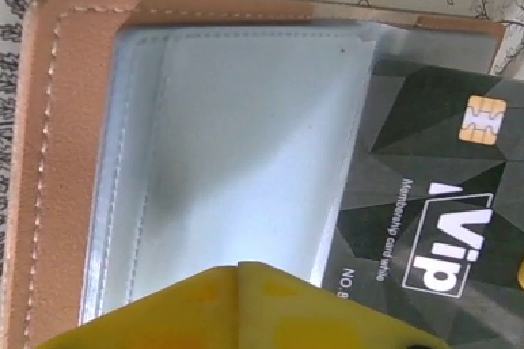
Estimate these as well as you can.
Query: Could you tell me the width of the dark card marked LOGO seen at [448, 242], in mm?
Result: 16 mm
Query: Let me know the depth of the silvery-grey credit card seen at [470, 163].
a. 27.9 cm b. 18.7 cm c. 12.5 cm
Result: c
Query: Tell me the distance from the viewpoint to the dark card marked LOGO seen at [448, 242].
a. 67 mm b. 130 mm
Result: b
